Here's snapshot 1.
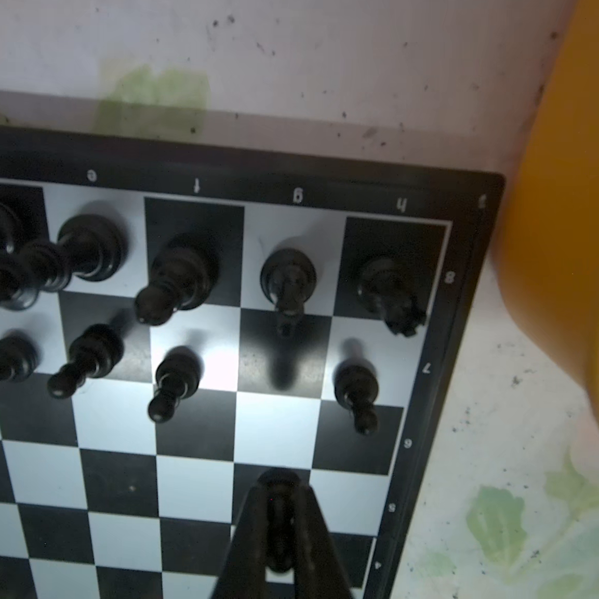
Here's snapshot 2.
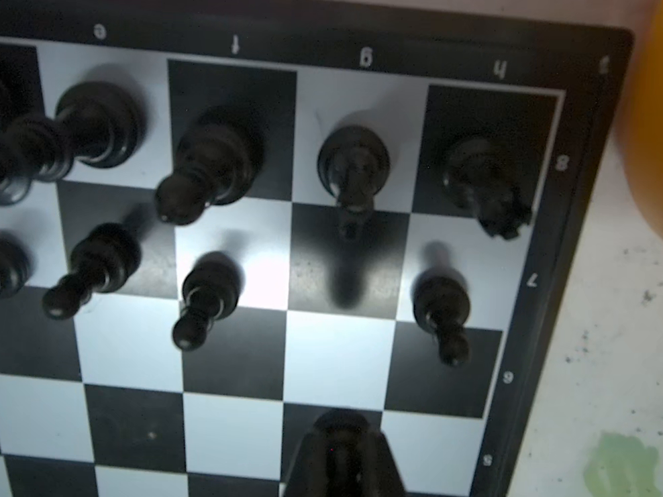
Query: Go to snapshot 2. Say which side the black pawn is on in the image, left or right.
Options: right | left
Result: left
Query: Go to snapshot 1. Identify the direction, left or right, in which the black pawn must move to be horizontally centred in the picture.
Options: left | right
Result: right
